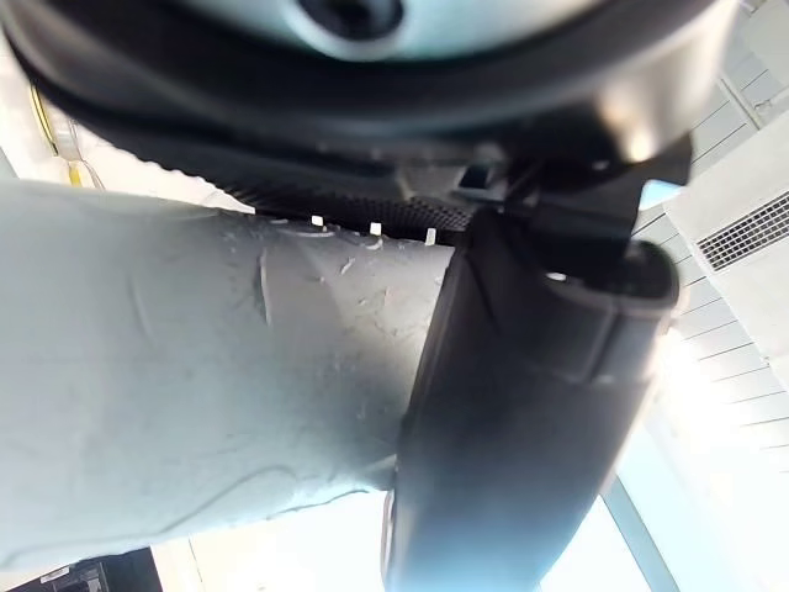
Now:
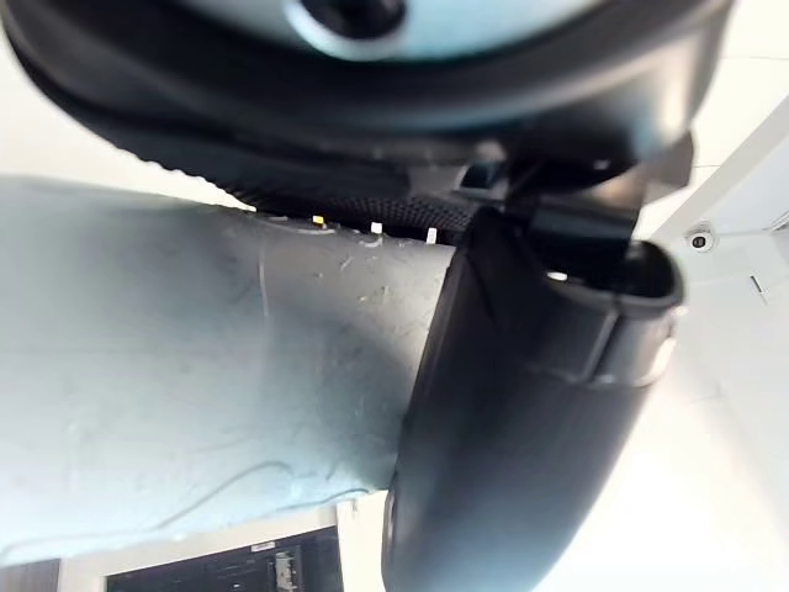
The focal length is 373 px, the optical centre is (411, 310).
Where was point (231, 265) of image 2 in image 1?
moved
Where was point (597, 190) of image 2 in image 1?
moved
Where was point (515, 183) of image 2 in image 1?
on the gripper
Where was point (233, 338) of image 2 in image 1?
moved
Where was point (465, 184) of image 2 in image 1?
on the gripper
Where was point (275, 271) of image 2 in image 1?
moved
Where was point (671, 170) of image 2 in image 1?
on the gripper
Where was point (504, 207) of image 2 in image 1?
on the gripper
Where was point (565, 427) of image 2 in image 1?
on the gripper
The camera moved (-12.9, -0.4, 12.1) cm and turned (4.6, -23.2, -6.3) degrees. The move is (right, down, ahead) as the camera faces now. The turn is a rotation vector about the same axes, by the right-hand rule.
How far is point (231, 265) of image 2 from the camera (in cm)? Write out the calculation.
In image 1: it moved, so can't triangulate
Depth by eye: about 7.5 cm
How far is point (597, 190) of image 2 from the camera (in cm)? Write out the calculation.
In image 1: it moved, so can't triangulate
Depth by eye: about 5.3 cm
